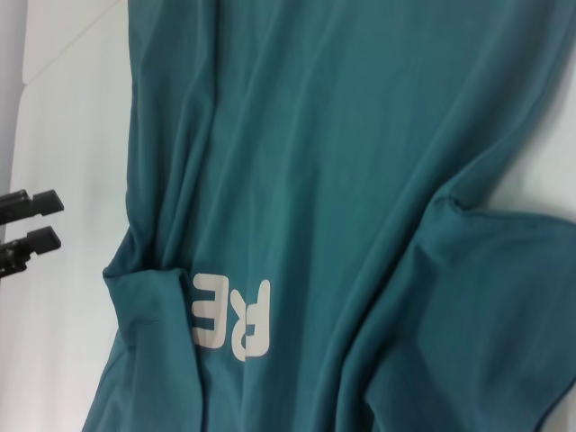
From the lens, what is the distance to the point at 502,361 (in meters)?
0.229

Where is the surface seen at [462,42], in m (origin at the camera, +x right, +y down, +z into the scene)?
(0.082, -0.086, 0.268)

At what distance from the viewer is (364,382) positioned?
27.5cm

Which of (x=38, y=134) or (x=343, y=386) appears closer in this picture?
(x=343, y=386)

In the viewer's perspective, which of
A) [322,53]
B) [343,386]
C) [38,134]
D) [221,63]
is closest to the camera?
[343,386]

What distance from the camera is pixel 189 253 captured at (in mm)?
417

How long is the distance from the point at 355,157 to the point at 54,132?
535 millimetres

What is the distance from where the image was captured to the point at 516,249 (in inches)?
9.12

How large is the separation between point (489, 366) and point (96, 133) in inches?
19.91

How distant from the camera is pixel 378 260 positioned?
0.915ft

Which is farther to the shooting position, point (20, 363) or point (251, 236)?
point (20, 363)

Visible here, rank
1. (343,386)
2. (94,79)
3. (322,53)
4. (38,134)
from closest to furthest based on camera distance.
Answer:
(343,386)
(322,53)
(94,79)
(38,134)

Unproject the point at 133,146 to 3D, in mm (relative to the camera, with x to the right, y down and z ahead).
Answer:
(-140, -63, 479)

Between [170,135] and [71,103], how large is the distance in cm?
28.4

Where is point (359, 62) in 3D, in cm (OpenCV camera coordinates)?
(3.8, -9.0, 31.7)

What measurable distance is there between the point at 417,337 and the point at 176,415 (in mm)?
217

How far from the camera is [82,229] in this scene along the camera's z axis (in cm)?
60.6

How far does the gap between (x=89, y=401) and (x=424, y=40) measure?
460mm

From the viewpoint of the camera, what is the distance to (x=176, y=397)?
399mm

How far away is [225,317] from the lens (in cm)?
37.8

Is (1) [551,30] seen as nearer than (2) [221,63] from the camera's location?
Yes

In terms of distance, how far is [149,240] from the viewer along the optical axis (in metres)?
0.437

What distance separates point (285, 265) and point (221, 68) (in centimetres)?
17.5
